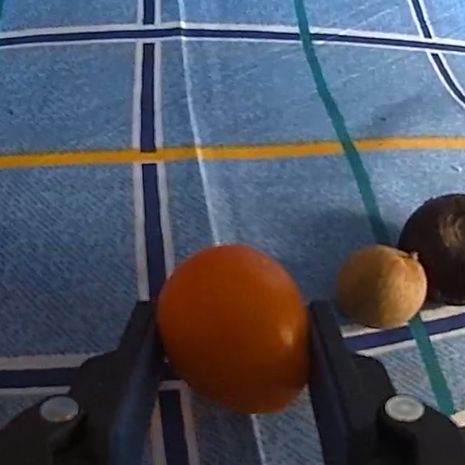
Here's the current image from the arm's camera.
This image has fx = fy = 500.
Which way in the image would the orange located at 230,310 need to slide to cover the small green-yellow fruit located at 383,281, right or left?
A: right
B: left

A

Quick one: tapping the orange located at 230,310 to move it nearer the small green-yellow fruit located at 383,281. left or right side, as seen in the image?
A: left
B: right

A

